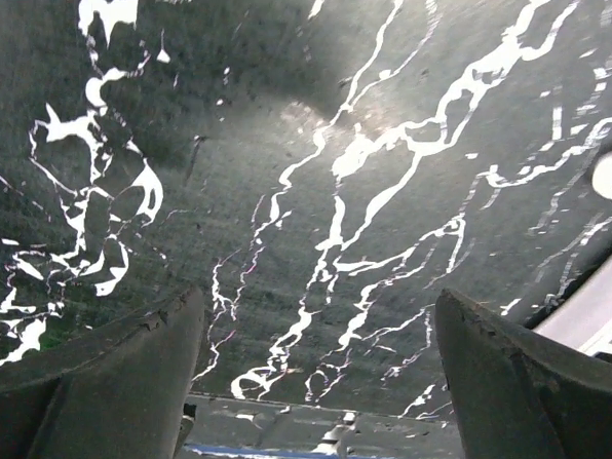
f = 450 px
When you look at this photo, can you tell me which of the two, the surface at (483, 77) or the surface at (193, 458), is positioned farther away from the camera that took it?
The surface at (193, 458).
depth from camera for the surface at (99, 162)
18 centimeters.
What's the depth of the surface at (45, 280) in this frame?
21 centimeters.
Is the surface at (135, 201) less than 8.6 centimeters from the camera?
No.
Taking depth into account, what's the distance between the surface at (99, 162) and the surface at (483, 77)?
16 centimeters.
Distance between the surface at (45, 280) and the surface at (135, 201) please
6 centimeters.
Say the depth of the surface at (143, 228).
20 centimeters.
If you stretched a string from the surface at (208, 178) straight to the surface at (143, 228), how long would it be?
4 centimeters.
